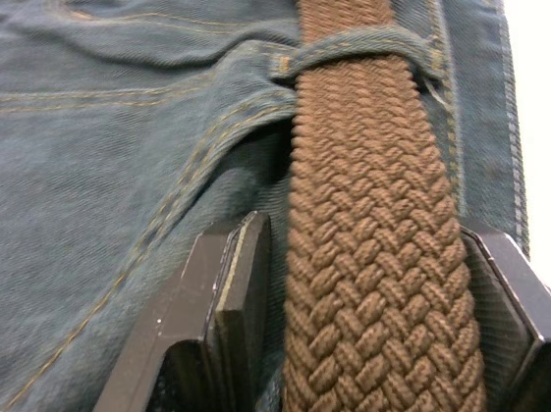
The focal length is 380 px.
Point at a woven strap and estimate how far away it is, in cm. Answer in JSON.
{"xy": [378, 311], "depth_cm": 6.0}
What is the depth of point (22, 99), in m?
0.142
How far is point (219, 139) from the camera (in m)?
0.095
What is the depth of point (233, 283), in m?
0.062
